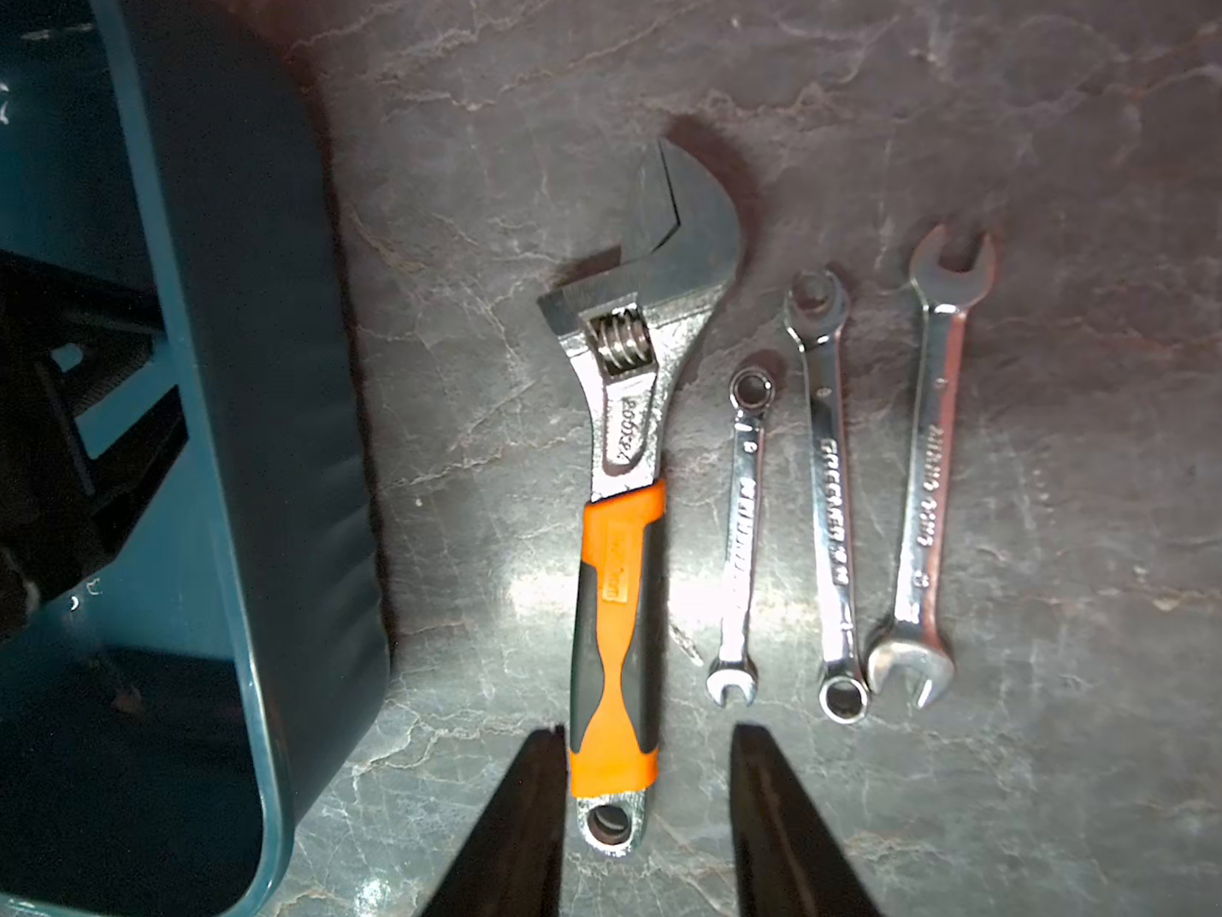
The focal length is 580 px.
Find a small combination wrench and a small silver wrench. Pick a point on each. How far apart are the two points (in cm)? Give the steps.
Small combination wrench: at (732, 671), depth ≈ 17.8 cm
Small silver wrench: at (909, 647), depth ≈ 16.2 cm
Gap in the image plane ≈ 4.9 cm
Depth gap = 17.8 − 16.2 = 1.6 cm
Distance = √(gap in the image plane² + depth gap²) = √(4.9² + 1.6²) = 5.2 cm
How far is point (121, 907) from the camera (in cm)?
16.1
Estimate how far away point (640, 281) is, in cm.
14.8
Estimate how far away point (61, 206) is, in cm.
19.1
